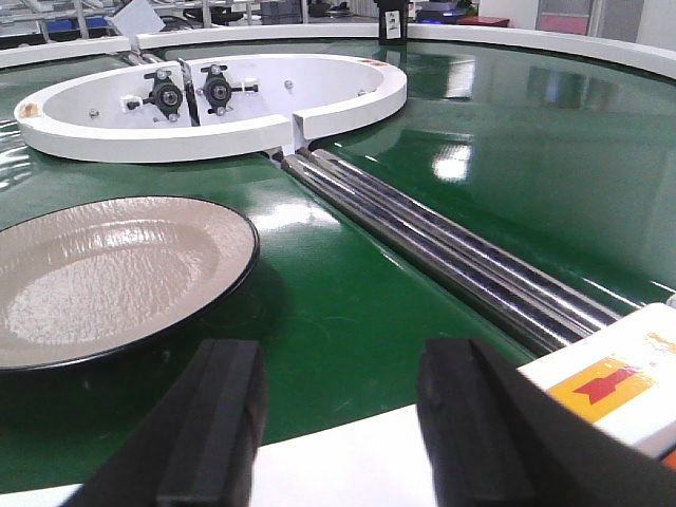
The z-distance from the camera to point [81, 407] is 30.8 cm.
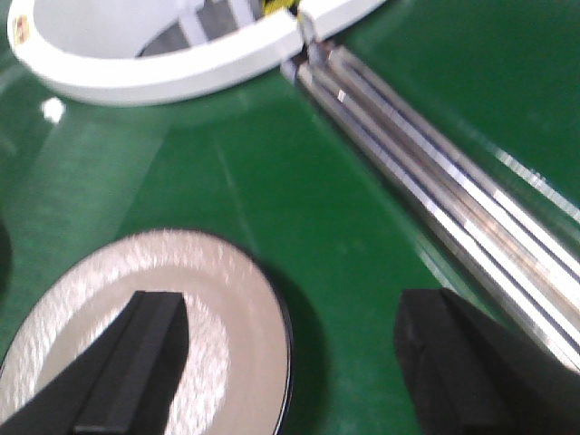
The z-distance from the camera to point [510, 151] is 39.5 cm.
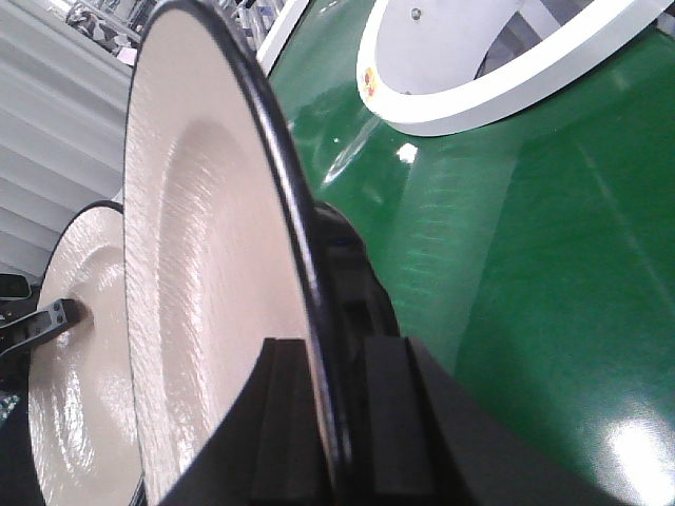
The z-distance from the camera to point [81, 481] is 33.6 cm.
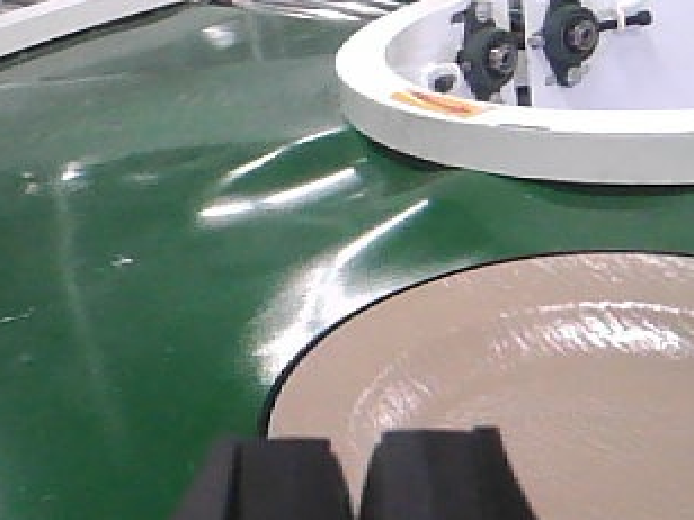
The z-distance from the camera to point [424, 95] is 74.4 cm.
